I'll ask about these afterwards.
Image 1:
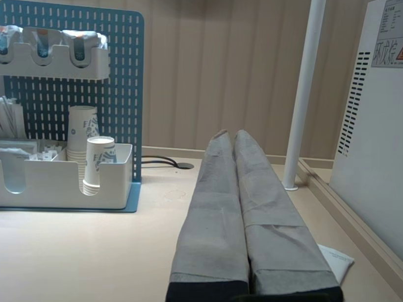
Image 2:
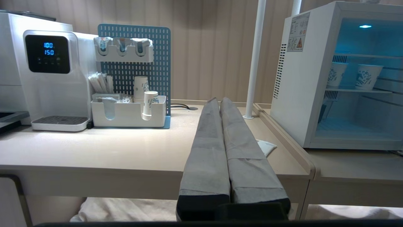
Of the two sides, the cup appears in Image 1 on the left.
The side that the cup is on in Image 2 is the right.
